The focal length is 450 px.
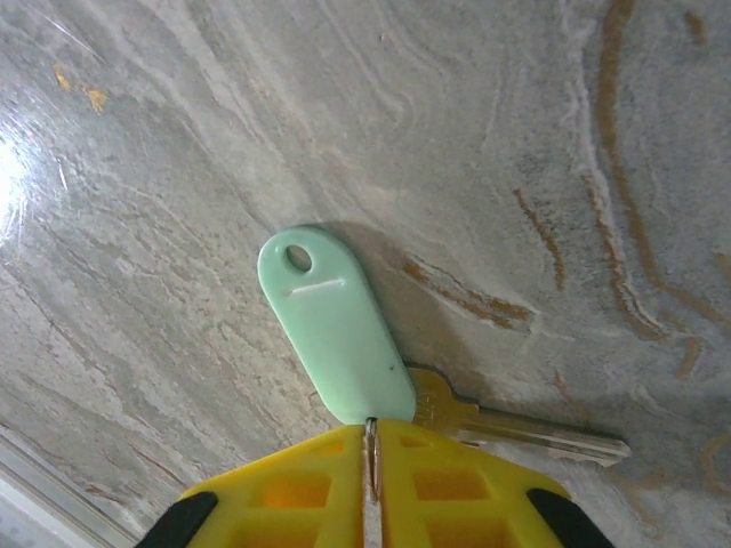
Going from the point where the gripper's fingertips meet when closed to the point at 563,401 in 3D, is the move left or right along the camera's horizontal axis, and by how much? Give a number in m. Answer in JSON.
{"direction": "right", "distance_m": 0.035}

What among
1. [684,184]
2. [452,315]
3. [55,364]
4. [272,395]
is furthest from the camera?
[55,364]

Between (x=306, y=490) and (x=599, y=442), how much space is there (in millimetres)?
55

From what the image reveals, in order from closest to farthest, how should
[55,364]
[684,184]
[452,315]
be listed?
[684,184] < [452,315] < [55,364]

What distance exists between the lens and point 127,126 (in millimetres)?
83

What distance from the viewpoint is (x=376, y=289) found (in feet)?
0.27

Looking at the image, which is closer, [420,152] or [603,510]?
[420,152]

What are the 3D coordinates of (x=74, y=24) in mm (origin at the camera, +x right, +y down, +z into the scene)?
(-50, -43, 76)

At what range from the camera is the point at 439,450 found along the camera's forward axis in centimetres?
7.6

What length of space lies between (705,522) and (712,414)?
2.9cm

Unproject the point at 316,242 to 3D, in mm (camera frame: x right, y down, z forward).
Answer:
(-9, -6, 80)

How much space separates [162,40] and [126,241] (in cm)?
4.6

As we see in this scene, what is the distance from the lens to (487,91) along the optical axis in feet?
0.20

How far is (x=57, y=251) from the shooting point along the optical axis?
0.11 meters

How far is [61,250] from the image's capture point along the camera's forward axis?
10.9cm

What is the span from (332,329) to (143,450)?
0.10m

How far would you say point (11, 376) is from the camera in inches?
6.04

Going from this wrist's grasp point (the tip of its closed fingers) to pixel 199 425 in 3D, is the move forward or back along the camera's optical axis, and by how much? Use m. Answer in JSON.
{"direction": "forward", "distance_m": 0.036}

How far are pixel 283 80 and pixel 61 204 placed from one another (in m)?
0.07

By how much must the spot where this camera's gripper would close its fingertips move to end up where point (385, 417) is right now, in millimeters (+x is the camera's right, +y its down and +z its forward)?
(3, -5, 2)

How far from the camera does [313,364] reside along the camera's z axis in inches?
3.73

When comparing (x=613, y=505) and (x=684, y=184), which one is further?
(x=613, y=505)

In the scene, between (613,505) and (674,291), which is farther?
(613,505)

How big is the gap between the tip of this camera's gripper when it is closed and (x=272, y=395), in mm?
30

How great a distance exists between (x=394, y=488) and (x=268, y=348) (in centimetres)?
4.8

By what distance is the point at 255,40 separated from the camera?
6.7 centimetres

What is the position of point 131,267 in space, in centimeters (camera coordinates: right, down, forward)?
(-5.5, -0.2, 10.3)
